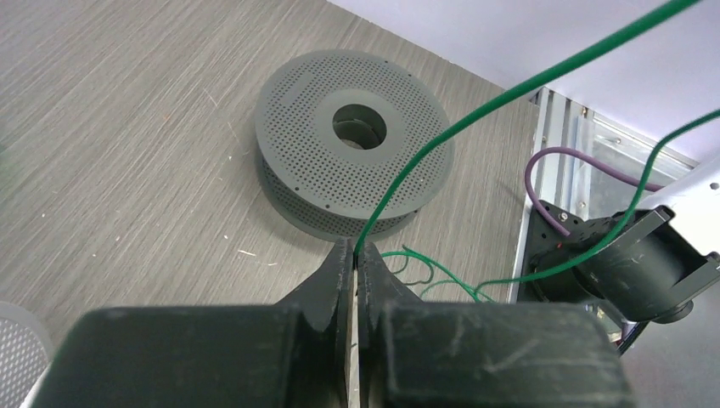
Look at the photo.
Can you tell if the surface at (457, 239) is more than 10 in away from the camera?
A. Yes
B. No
A
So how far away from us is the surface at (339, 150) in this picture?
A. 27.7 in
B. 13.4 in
B
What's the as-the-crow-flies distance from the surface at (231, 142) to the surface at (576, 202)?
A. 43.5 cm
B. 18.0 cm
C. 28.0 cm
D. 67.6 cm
A
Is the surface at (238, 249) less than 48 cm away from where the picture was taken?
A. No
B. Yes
B
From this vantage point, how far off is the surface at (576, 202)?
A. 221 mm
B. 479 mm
B
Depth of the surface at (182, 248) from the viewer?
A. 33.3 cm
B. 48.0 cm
A
